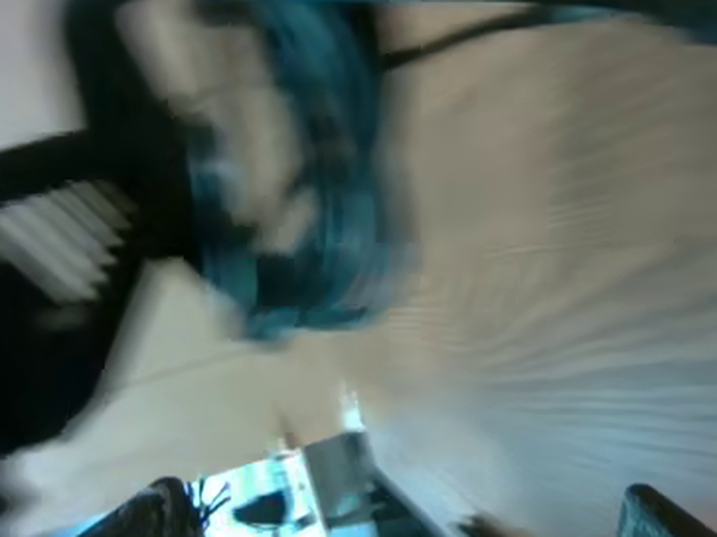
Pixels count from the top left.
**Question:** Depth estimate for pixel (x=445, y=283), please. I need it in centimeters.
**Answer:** 44.1 centimeters

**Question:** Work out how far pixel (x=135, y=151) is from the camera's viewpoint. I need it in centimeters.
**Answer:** 17.2 centimeters

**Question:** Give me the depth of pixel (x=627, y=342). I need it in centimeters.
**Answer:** 25.8 centimeters

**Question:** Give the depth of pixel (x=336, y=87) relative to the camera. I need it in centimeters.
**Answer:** 12.4 centimeters

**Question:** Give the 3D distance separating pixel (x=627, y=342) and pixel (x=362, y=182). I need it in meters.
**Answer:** 0.174 meters

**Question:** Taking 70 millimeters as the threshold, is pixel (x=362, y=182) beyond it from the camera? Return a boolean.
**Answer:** true

